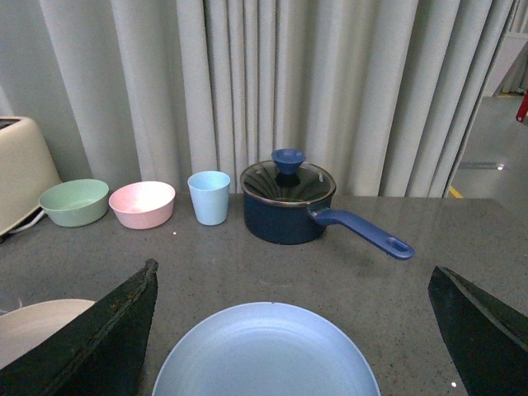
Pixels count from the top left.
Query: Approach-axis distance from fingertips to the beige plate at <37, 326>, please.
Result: Approximately 18.7 cm.
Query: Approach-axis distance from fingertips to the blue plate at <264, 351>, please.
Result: Approximately 17.0 cm.
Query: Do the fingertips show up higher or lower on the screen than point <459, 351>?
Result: Higher.
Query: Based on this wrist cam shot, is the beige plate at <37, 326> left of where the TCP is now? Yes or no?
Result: Yes.
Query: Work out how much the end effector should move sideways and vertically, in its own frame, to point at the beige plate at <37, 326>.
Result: Left: 28.1 cm / down: 25.6 cm.
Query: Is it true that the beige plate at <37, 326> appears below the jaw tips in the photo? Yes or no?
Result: Yes.
